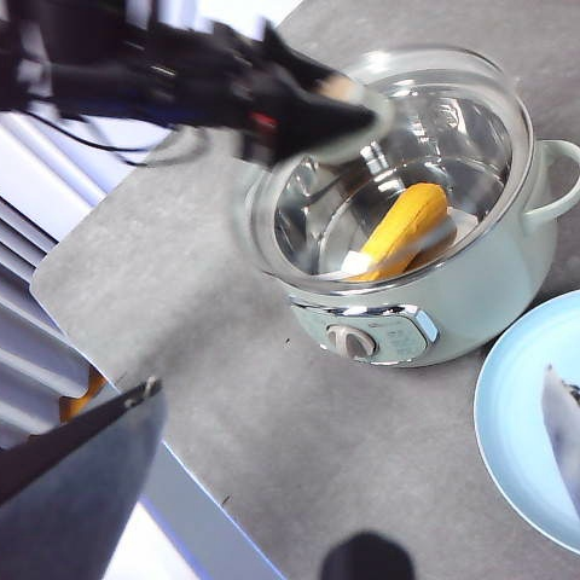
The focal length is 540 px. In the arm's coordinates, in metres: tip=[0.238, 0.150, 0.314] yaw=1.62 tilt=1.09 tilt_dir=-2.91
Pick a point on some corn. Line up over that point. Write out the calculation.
Corn: at (404, 228)
Spot straight below the gripper: below the picture
Error right in the picture ≈ -0.031 m
Error up in the picture ≈ 0.269 m
Picture right, in the arm's axes = (cos(yaw), sin(yaw)) = (cos(1.62), sin(1.62)) = (-0.049, 0.999)
Picture up, in the arm's axes = (-sin(yaw), cos(yaw)) = (-0.999, -0.049)
Move = error right × picture right + error up × picture up = -0.031 × (-0.049, 0.999) + 0.269 × (-0.999, -0.049) = (-0.267, -0.044) m
Goal = tip + move = (0.238, 0.150) + (-0.267, -0.044) = (-0.029, 0.106) m
Length of the move = √((-0.267)² + (-0.044)²) = 0.271 m
Lined up before the move (within 0.02 m)? 0.271 ≥ 0.02, so no
